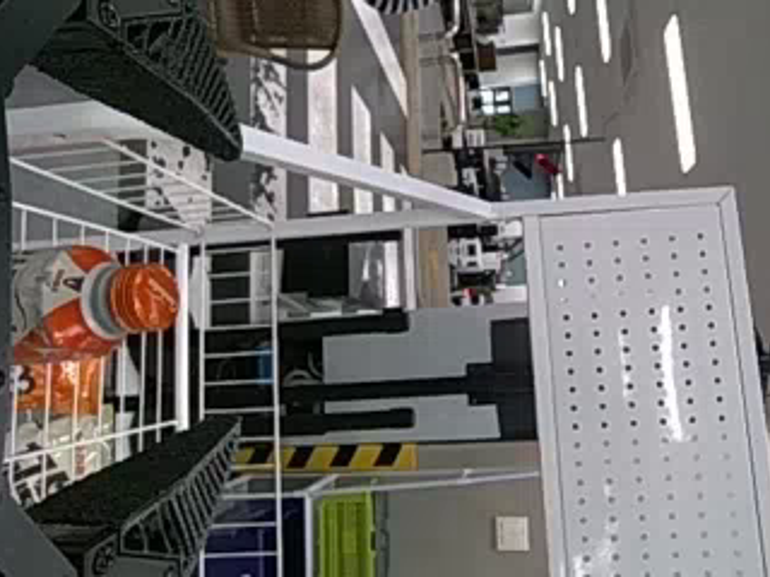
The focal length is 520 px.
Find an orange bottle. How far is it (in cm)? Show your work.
Location: (87, 301)
Endpoints: (89, 249), (98, 355)
Size in pixels = √((98 - 89)² + (355 - 249)²) = 106 px
Real size ≈ 5.8 cm
Depth = focal length × real size / size in pixels = 520 × 5.8 / 106 = 28.5 cm
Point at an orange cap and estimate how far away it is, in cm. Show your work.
Location: (145, 287)
Endpoints: (144, 265), (144, 330)
Size in pixels = 330 - 265 = 65 px
Real size ≈ 3.5 cm
Depth = focal length × real size / size in pixels = 520 × 3.5 / 65 = 28.0 cm
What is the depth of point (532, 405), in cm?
138.5
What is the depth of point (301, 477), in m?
2.046
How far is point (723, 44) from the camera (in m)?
3.289
